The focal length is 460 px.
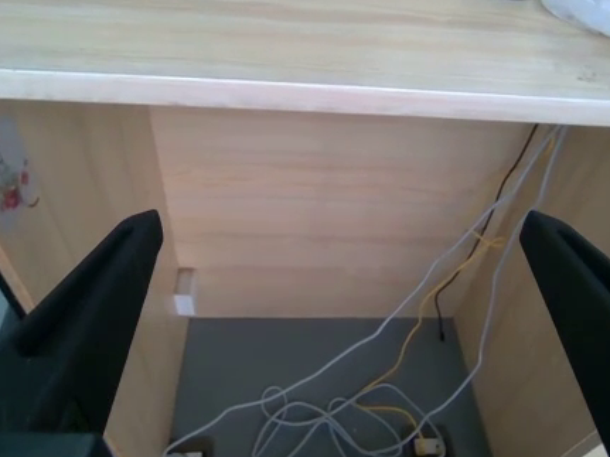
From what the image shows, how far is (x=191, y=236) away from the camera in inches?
39.72

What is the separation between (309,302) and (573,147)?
67.4cm

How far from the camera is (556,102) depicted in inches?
11.17

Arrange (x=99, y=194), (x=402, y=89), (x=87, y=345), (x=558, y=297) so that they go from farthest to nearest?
(x=99, y=194) > (x=402, y=89) > (x=558, y=297) > (x=87, y=345)

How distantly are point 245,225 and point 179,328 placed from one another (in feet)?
0.978

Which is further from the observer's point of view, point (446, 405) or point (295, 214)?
point (446, 405)

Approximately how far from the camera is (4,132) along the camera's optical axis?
376 mm

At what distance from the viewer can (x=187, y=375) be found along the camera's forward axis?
1.106 m

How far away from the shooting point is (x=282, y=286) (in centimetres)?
113.9

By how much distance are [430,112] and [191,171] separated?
2.221 feet

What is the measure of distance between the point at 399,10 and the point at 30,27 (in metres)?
0.259

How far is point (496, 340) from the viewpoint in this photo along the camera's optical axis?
1.027 metres

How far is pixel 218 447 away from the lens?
3.304 ft

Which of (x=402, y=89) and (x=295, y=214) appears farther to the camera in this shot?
(x=295, y=214)

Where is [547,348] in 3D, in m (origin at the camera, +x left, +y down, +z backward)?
(-0.447, 0.223, -0.858)

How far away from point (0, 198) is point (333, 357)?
35.94 inches

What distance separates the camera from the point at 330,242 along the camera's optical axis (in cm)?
104.5

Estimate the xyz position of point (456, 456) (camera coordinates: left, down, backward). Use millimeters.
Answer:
(-338, 509, -1031)

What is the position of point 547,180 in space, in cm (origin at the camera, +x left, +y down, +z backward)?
(-43.9, -8.7, -85.1)

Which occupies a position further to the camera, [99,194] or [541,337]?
[541,337]

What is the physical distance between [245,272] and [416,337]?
18.67 inches

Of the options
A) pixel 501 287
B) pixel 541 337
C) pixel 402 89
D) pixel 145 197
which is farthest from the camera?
pixel 501 287

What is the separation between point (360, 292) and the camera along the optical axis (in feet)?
3.831
